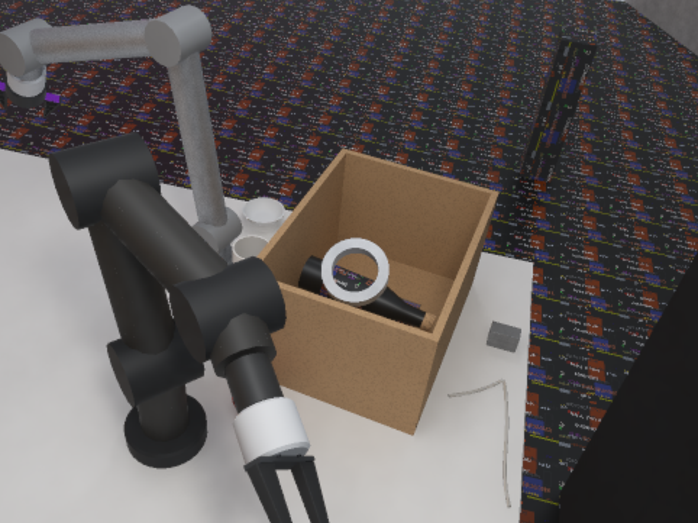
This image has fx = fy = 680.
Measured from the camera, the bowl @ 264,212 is 1468 mm away.
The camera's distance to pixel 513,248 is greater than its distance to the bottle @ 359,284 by 1637 mm.
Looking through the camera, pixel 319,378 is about 1069 mm away.
